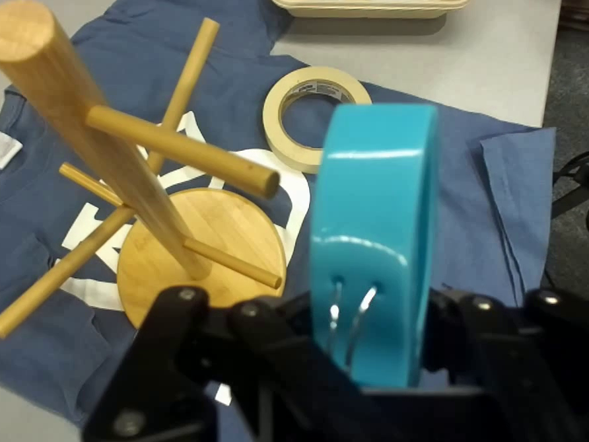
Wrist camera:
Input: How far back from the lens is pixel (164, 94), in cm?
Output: Maybe 51.9 centimetres.
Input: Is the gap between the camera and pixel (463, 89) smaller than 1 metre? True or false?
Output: True.
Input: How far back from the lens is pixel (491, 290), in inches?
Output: 18.3 inches or so.
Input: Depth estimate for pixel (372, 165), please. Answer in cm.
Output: 12.5 centimetres from the camera.
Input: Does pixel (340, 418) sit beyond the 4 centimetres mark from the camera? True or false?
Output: True.
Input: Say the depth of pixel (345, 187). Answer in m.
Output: It's 0.125 metres away.
